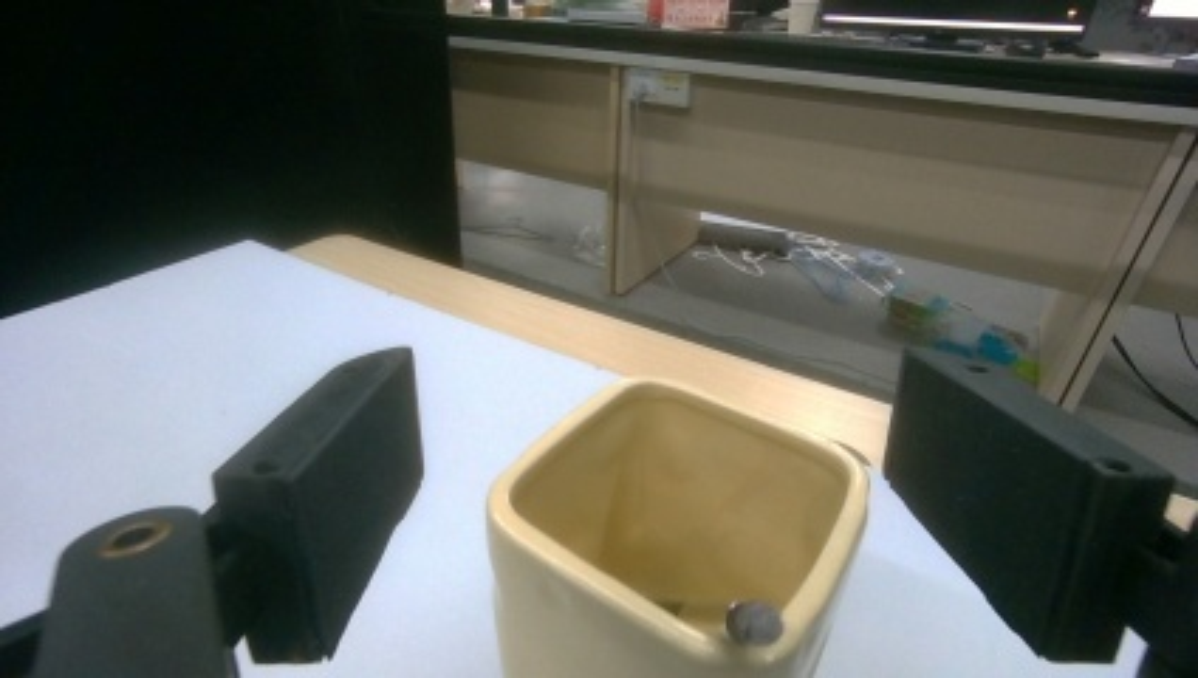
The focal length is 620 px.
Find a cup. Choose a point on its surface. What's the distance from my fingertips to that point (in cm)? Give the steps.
Where the fingertips would meet: pixel (646, 386), depth ≈ 11.2 cm
Cup: pixel (665, 563), depth ≈ 22.5 cm
Ahead = object depth − fingertip depth = 22.5 − 11.2 = 11.3 cm
Right of the fingertips ≈ 1.6 cm
Down from the fingertips ≈ 7.3 cm
Distance = √(ahead² + right² + down²) = √(11.3² + 1.6² + 7.3²) = 13.5 cm
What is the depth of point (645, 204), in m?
1.78
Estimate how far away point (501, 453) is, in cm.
33.5
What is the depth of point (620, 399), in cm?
19.5
